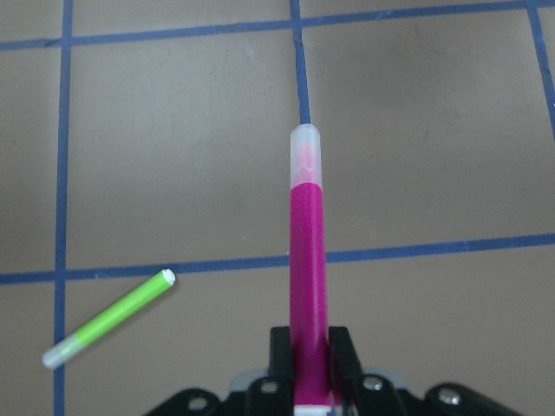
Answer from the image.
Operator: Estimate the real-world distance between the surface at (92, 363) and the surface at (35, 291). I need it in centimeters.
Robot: ~8.6 cm
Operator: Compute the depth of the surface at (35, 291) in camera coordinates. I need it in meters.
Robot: 0.374 m, roughly.
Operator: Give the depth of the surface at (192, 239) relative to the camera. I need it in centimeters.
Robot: Approximately 37.8 cm.
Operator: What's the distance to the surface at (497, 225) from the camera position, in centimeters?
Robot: 37.0 cm from the camera.
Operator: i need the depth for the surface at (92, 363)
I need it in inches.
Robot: Its depth is about 14.3 in.
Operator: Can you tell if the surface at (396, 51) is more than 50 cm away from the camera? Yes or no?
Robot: No
